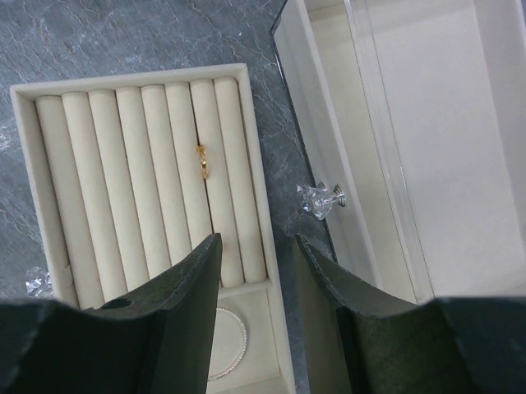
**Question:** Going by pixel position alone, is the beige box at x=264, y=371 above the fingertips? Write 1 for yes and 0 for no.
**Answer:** 0

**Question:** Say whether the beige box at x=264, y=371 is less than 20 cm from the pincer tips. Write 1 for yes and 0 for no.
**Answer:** 1

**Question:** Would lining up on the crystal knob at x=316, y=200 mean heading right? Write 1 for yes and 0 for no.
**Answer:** 1

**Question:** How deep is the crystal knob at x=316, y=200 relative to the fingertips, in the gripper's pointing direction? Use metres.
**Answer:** 0.036

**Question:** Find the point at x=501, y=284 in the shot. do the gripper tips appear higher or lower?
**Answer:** higher

